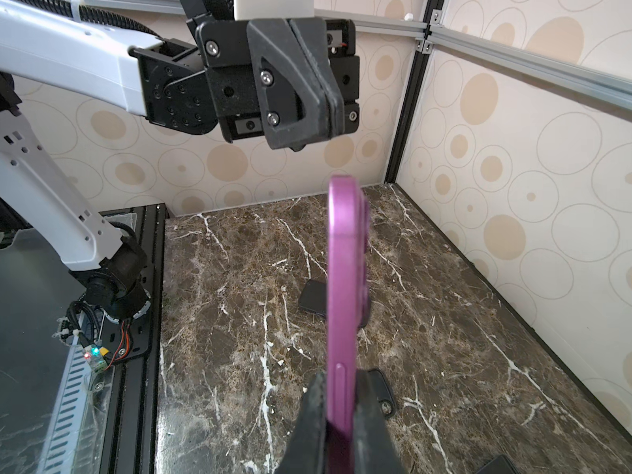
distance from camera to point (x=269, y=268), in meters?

0.625

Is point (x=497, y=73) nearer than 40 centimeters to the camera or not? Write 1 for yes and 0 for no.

0

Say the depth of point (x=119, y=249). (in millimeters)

441

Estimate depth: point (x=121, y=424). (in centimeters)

41.6

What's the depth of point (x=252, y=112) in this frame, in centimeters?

18.7

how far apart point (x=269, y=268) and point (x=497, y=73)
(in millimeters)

653

